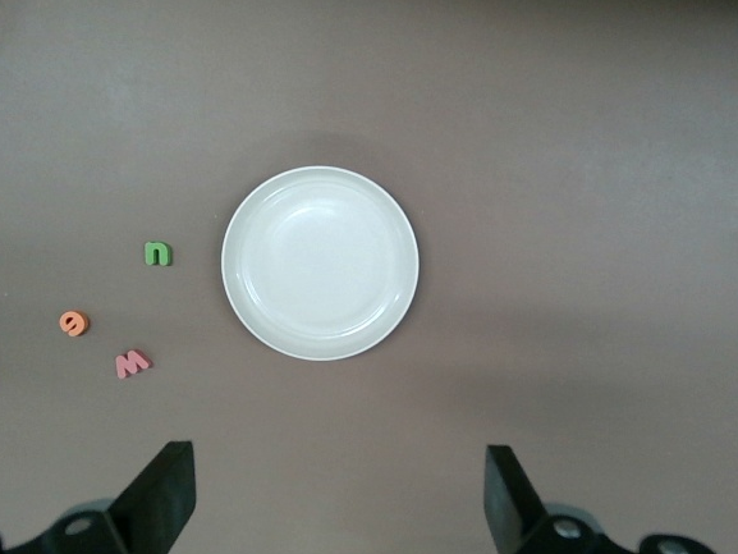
- point (193, 3) camera depth: 48.3 cm.
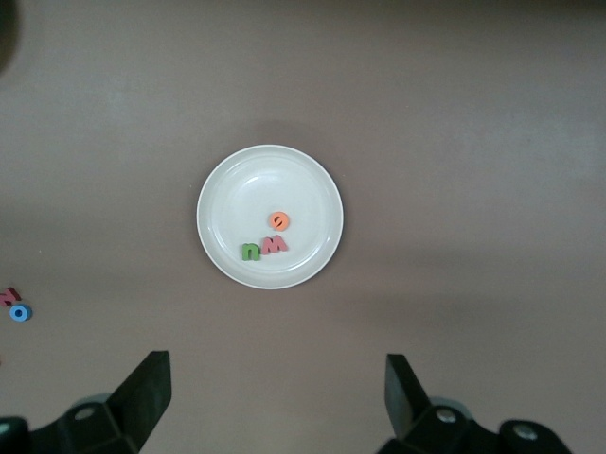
- point (436, 432) camera depth: 9.7 cm.
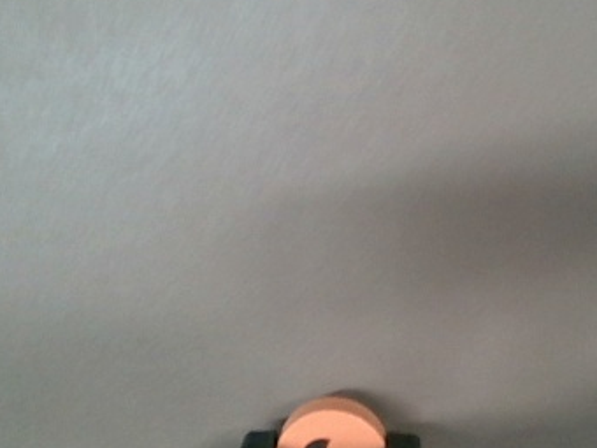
- point (90, 213) camera depth: 17.1 cm.
